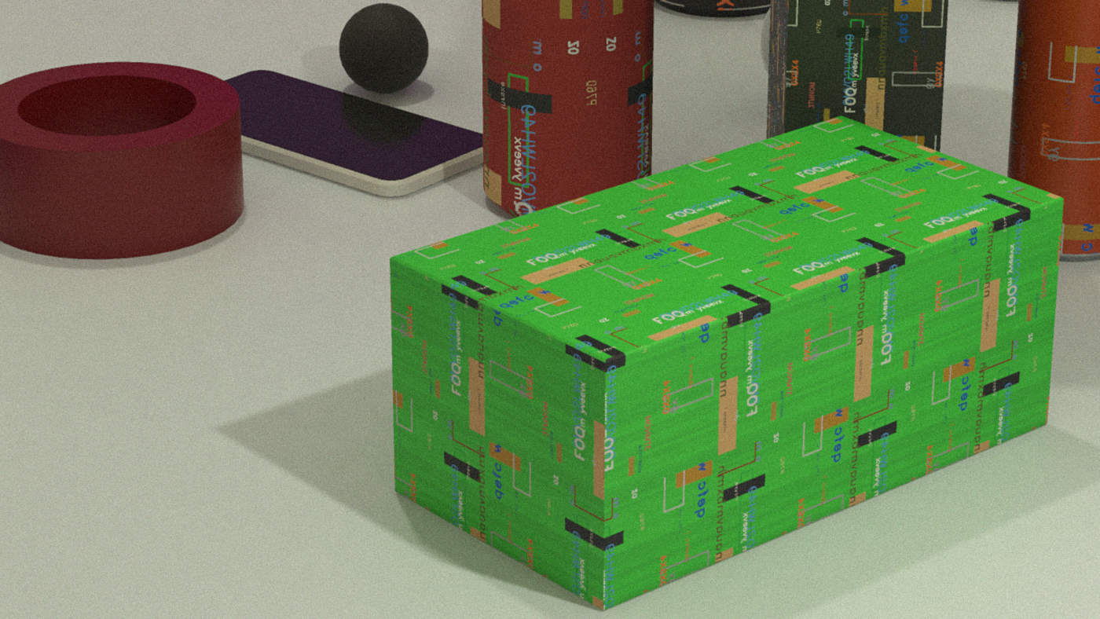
> Looking at this photo, what's the depth of the box located at (720, 353)? No need to be exact.
Approximately 1.00m.
> which one is more distant the point at (320, 441) or the ball located at (383, 48)
The ball located at (383, 48).
> Say the depth of the phone located at (349, 136). No need to be exact.
Approximately 1.39m.
> Which one is farther, camera-wise: the point at (41, 111) or the point at (1034, 257)?
The point at (41, 111).
